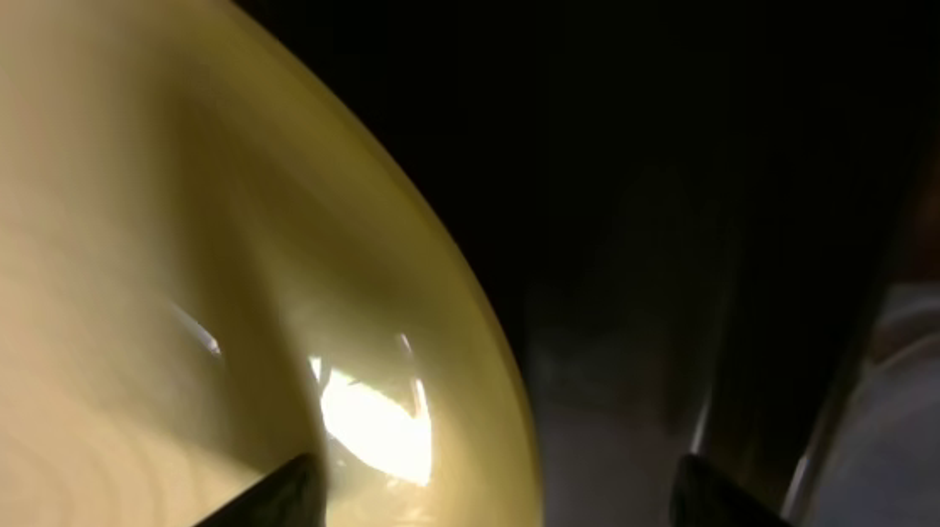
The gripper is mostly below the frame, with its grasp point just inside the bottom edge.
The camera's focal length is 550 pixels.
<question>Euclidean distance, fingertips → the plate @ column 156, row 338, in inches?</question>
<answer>2.3 in</answer>
